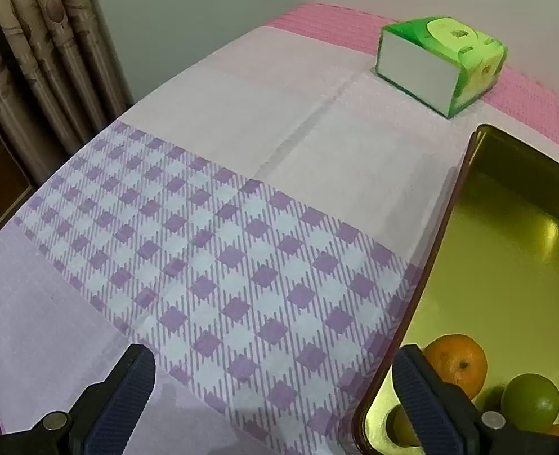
Q: From this vantage point, how far off is point [344, 434]?
A: 152 mm
Q: Depth ordering question: point [341, 326] in front of point [450, 116] relative to the camera? Write 1 for yes and 0 for no.
A: 1
Q: Pick the nearer of point [349, 246] and point [419, 330].
A: Point [419, 330]
Q: Where along the depth axis is point [398, 162], counting from the camera?
A: 262 mm
Q: Let me know the depth of point [515, 109].
A: 323 mm
Q: how far is it point [344, 434] to point [349, 246]
A: 113 mm
